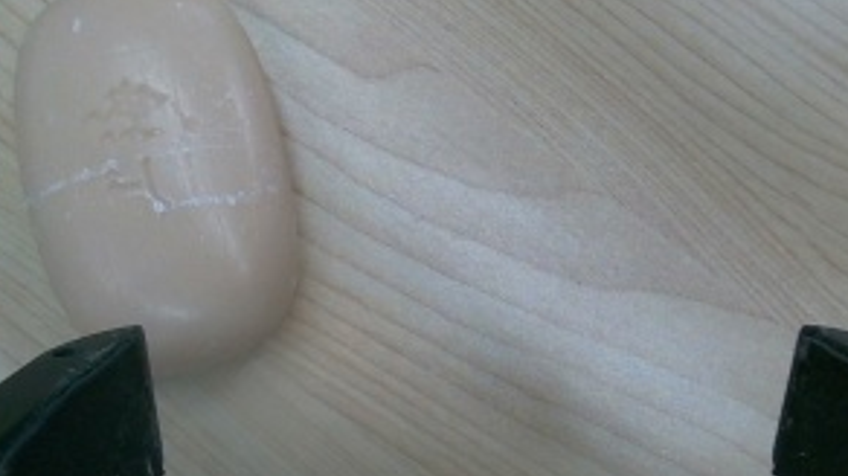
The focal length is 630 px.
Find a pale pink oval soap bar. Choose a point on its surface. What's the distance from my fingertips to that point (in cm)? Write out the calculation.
Where the fingertips would meet: pixel (481, 364), depth ≈ 11.2 cm
Pale pink oval soap bar: pixel (158, 178), depth ≈ 13.1 cm
Ahead = object depth − fingertip depth = 13.1 − 11.2 = 1.9 cm
Right of the fingertips ≈ -6.6 cm
Down from the fingertips ≈ -3.8 cm
Total distance = √(ahead² + right² + down²) = √(1.9² + (-6.6)² + (-3.8)²) = 7.8 cm
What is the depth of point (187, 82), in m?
0.134
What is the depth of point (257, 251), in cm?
13.5
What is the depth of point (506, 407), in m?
0.155
